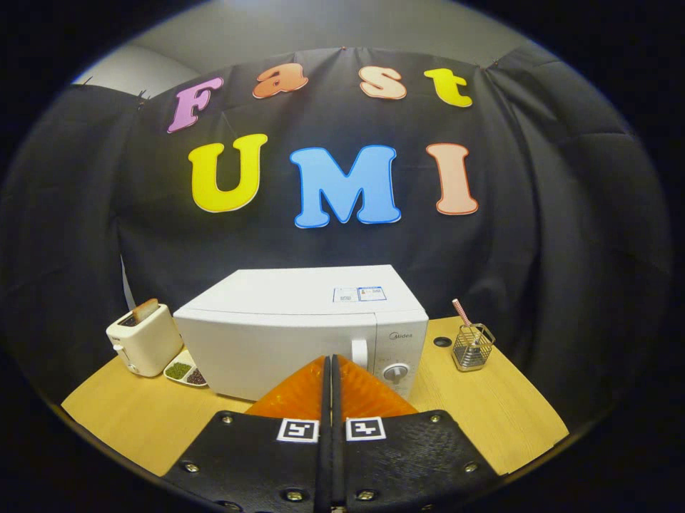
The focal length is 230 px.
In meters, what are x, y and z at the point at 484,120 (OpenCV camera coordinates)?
(0.543, -0.599, 0.614)

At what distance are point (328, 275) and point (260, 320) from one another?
0.696ft

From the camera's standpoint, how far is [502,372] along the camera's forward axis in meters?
0.36

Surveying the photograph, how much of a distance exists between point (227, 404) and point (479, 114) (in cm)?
127.1

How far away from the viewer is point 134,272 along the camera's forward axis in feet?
2.38

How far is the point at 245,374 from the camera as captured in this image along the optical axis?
305 mm

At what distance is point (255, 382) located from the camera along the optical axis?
311 millimetres

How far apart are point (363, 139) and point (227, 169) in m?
0.48

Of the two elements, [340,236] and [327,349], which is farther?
[340,236]

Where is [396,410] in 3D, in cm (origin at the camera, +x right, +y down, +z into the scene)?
(2.4, 7.5, 7.8)

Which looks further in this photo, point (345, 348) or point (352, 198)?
point (352, 198)

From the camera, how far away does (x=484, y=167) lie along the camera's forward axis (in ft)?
2.17

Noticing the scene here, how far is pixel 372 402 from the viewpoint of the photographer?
8.6 centimetres

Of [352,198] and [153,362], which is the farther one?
[352,198]

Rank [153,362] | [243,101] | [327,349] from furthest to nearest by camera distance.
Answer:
[243,101] > [153,362] > [327,349]

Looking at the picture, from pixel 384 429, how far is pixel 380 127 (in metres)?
0.84

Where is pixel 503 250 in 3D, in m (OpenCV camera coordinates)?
(0.542, -0.030, 0.654)

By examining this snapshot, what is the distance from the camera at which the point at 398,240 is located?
2.417 feet

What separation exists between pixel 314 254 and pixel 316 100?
641mm

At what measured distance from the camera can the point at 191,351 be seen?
0.30 metres

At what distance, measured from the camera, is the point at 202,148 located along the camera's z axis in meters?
0.68

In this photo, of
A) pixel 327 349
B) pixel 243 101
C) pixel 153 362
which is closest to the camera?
pixel 327 349

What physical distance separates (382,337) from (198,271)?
74.7cm
